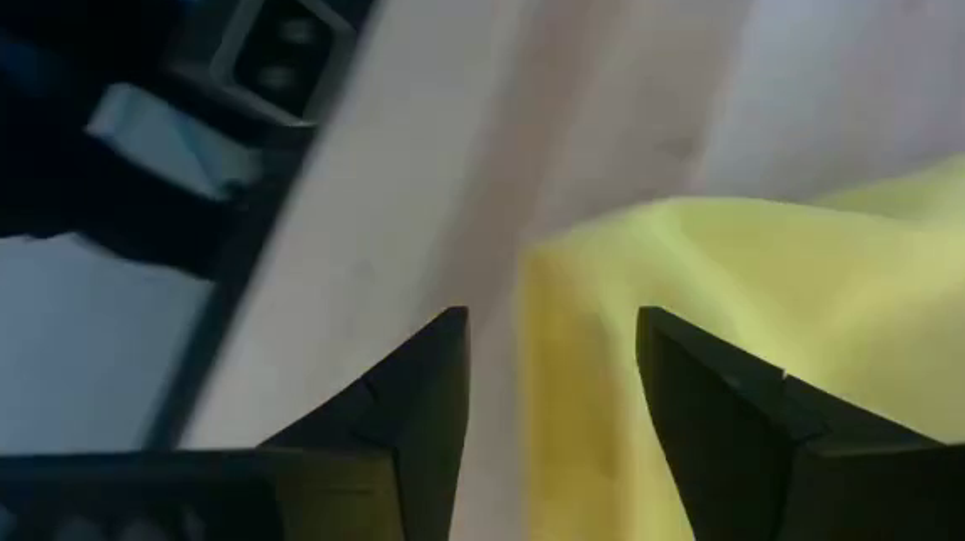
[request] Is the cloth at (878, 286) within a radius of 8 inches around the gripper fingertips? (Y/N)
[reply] Y.
